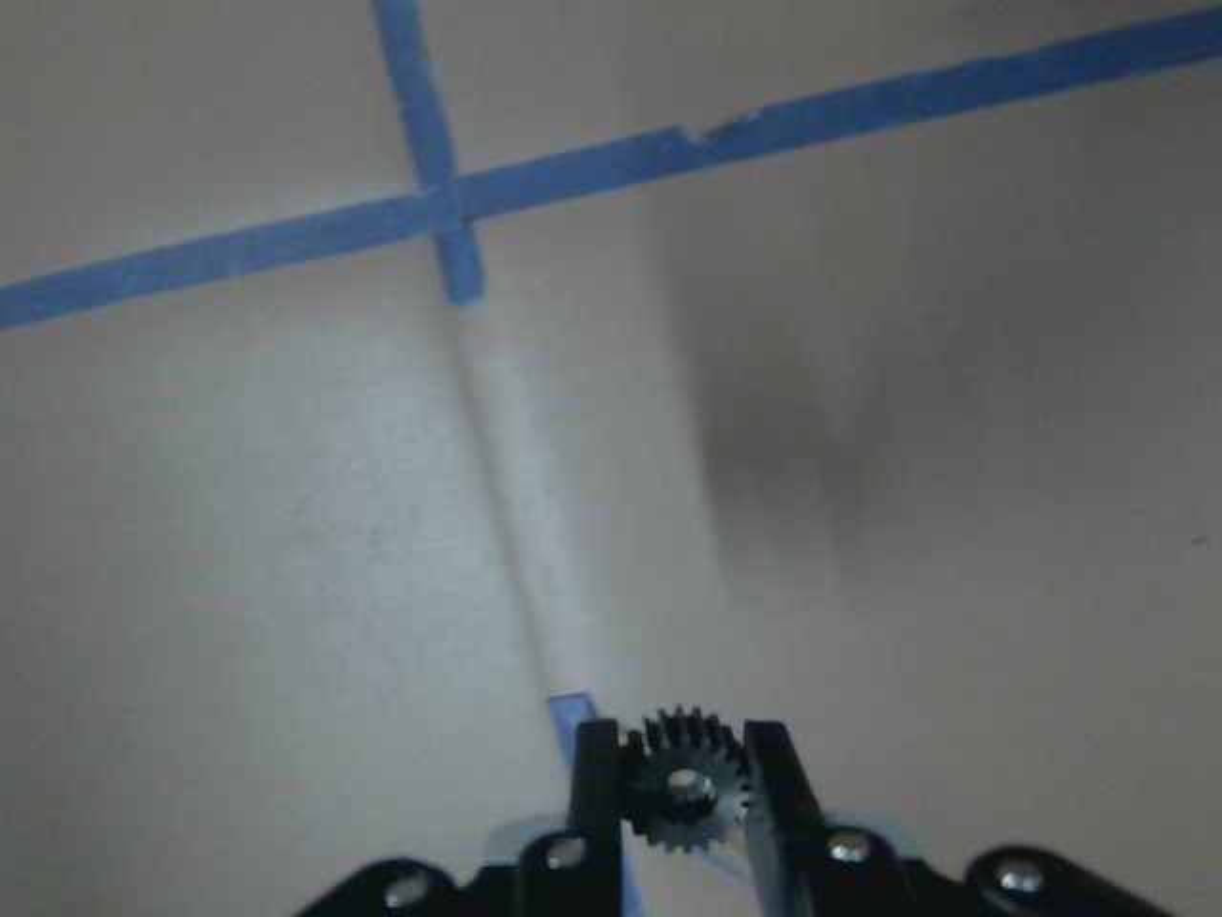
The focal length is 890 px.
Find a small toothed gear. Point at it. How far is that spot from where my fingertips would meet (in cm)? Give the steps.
Where the fingertips would meet: at (680, 778), depth ~ 16.0 cm
Small toothed gear: at (684, 765), depth ~ 13.9 cm
Ahead = object depth - fingertip depth = 13.9 - 16.0 = -2.1 cm
Right of the fingertips ~ -0.1 cm
Down from the fingertips ~ -1.0 cm
Straight-line distance = sqrt(ahead**2 + right**2 + down**2) = sqrt((-2.1)**2 + (-0.1)**2 + (-1.0)**2) = 2.3 cm
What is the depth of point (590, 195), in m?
0.196
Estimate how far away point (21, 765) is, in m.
0.244
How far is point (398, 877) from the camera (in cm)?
10.7
